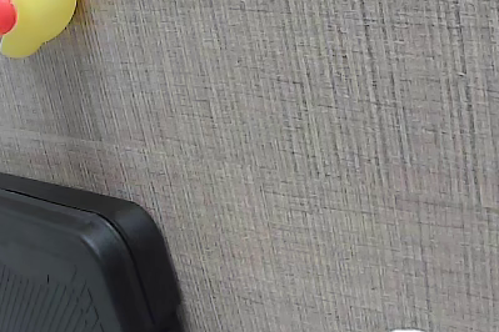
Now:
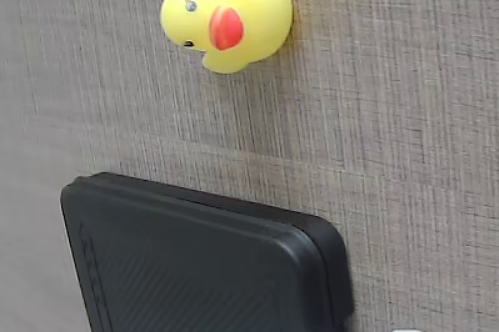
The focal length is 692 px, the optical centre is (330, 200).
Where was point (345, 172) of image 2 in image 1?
[148, 152]
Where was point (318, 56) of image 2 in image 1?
[105, 29]
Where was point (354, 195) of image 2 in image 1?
[157, 176]
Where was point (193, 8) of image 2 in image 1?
out of view
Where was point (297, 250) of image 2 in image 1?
[99, 242]
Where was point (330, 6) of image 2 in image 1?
out of view
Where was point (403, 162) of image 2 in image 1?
[195, 137]
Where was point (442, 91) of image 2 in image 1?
[220, 54]
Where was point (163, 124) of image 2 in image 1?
out of view
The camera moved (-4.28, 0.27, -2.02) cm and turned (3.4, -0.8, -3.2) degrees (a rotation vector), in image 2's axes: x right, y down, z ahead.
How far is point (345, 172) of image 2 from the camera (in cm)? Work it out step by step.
Same point in image 1: (148, 152)
Lens distortion: too large to triangulate
Depth ≈ 17.1 cm
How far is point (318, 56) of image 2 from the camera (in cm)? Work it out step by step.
Same point in image 1: (105, 29)
Lens distortion: too large to triangulate
Depth ≈ 16.3 cm
